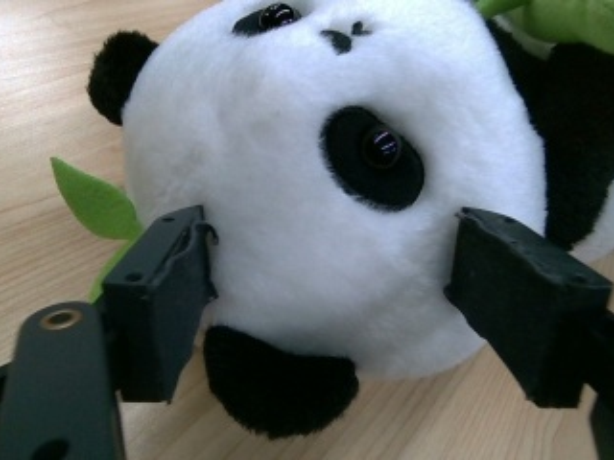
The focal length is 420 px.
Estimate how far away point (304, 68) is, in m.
0.104
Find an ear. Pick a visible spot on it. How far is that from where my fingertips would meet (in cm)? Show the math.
Where the fingertips would meet: pixel (325, 257), depth ≈ 11.4 cm
Ear: pixel (118, 73), depth ≈ 13.4 cm
Ahead = object depth − fingertip depth = 13.4 − 11.4 = 2.0 cm
Right of the fingertips ≈ -6.5 cm
Down from the fingertips ≈ -5.8 cm
Total distance = √(ahead² + right² + down²) = √(2.0² + (-6.5)² + (-5.8)²) = 8.9 cm
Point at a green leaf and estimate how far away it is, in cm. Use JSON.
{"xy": [94, 198], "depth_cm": 12.8}
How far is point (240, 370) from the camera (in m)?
0.114
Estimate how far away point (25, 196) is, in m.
0.163
